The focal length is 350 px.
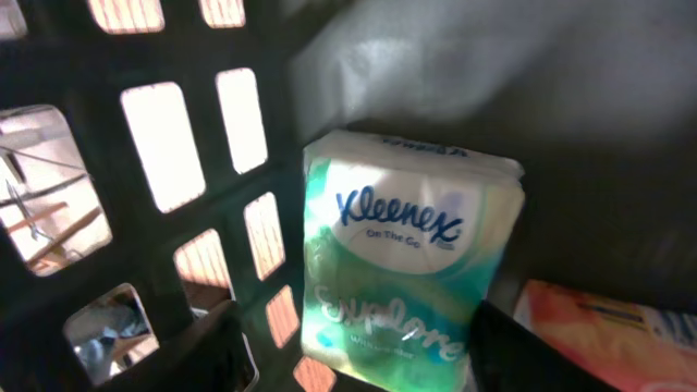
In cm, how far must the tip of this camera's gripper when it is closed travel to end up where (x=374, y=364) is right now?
1.4

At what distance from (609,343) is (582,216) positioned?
3.3cm

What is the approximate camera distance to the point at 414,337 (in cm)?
8.9

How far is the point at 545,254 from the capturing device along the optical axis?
104 mm

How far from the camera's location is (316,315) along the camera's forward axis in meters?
0.099

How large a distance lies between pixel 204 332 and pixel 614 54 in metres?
0.111

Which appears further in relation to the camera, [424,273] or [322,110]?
[322,110]

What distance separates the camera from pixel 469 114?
0.095 metres

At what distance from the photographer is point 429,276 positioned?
0.271 feet

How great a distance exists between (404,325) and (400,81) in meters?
0.065

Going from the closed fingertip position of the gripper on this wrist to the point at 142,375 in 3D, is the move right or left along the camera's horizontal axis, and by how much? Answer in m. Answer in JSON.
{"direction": "left", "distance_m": 0.036}

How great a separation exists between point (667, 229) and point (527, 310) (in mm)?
40

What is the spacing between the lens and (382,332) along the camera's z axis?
0.091 metres

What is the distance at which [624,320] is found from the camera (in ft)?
0.314

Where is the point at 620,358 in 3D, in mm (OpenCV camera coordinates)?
(67, 40, 87)

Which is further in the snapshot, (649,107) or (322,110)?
(322,110)

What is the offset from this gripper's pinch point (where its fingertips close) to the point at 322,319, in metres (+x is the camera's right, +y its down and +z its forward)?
(-0.007, 0.001, 0.003)

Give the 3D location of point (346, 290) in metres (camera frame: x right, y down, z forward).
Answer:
(-0.001, 0.024, 0.092)

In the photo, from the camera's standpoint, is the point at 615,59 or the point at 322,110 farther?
the point at 322,110

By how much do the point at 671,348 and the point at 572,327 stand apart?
0.074 ft

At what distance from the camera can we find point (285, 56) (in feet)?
0.340

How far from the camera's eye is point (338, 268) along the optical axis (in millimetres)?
91

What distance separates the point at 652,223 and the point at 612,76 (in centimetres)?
4.0

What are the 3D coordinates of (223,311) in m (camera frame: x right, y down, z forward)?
(-0.032, 0.029, 0.088)
